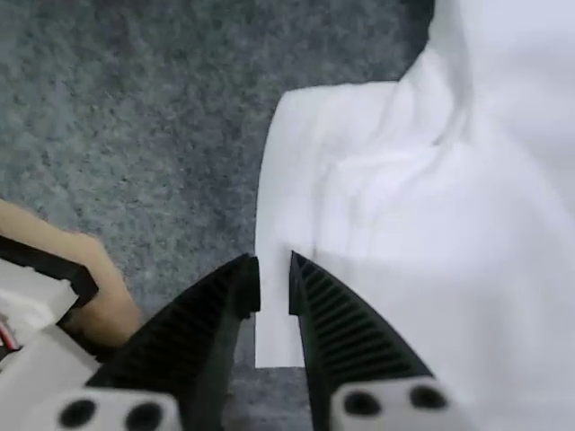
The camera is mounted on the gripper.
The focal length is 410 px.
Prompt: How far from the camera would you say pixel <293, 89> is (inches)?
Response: 4.3 inches.

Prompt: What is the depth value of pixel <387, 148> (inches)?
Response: 4.4 inches.

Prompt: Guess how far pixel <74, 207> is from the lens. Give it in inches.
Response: 5.8 inches.

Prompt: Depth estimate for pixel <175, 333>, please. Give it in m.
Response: 0.097 metres.

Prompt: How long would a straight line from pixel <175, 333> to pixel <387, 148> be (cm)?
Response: 7.2 centimetres.

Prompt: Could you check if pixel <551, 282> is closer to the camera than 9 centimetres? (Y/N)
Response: N.

